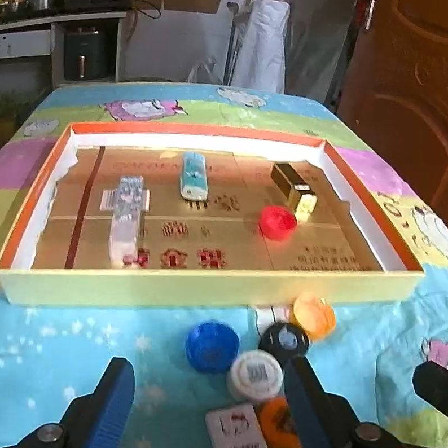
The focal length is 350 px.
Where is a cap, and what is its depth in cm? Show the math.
Pixel: (210, 345)
Edge pixels: (185, 347), (239, 347)
Apparent span = 239 - 185 = 54 px
Actual span ≈ 3.1 cm
Depth = focal length × actual span / apparent span = 350 × 3.1 / 54 = 20.1 cm
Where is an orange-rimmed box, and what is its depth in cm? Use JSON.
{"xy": [44, 291], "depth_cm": 19.3}
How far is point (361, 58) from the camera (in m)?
0.911
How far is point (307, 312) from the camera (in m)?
0.219
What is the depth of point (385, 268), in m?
0.275
